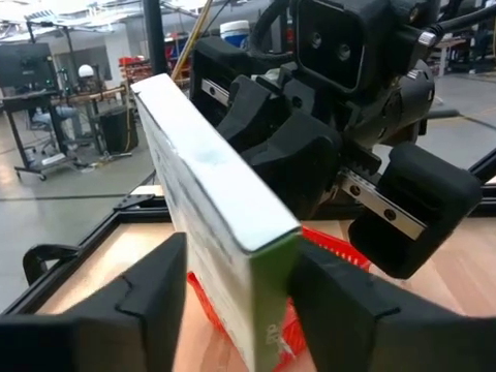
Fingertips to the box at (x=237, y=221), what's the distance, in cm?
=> 3.4 cm.
